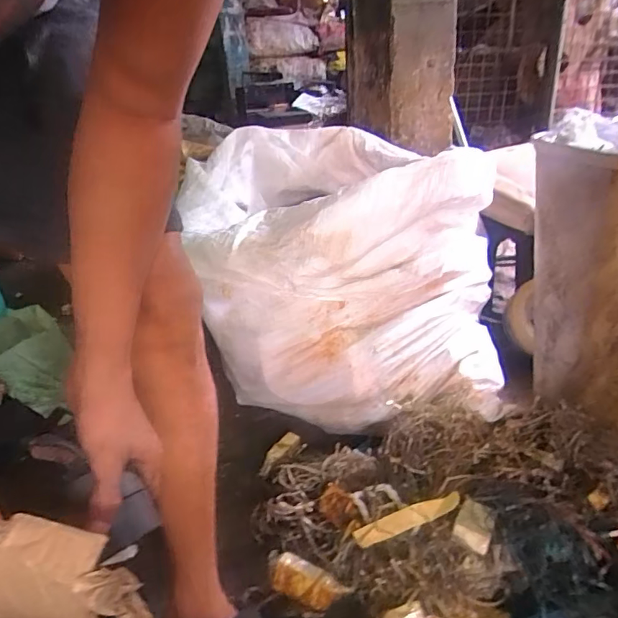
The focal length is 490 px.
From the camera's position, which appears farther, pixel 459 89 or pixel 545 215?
pixel 459 89

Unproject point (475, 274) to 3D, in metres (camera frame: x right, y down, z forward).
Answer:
(0.336, -0.069, 0.982)

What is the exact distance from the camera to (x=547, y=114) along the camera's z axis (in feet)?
6.083

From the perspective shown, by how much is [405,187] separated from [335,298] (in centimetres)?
20.2

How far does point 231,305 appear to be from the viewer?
789 mm

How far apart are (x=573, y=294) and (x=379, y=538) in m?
0.431

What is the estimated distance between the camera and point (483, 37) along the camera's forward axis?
175.3 centimetres

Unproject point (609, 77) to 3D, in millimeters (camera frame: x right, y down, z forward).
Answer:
(1261, -972, 2037)

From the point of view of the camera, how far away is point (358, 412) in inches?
32.10

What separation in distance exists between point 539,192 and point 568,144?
76mm

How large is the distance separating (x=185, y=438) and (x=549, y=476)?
0.499 meters

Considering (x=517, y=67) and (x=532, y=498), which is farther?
(x=517, y=67)

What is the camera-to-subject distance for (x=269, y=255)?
761mm

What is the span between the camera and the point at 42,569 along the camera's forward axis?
0.865 ft

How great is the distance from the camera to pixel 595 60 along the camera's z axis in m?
1.904

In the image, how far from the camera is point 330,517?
0.691m

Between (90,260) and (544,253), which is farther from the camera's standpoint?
(544,253)

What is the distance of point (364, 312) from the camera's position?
2.541 feet

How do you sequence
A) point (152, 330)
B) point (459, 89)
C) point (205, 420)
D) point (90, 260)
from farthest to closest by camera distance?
point (459, 89)
point (205, 420)
point (152, 330)
point (90, 260)

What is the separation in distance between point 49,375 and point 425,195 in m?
0.848

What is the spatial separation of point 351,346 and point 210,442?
327 millimetres

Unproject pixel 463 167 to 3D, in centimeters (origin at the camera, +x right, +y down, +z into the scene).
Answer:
(23.9, -21.9, 75.0)

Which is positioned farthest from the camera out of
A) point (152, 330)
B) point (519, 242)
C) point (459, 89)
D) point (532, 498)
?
point (459, 89)
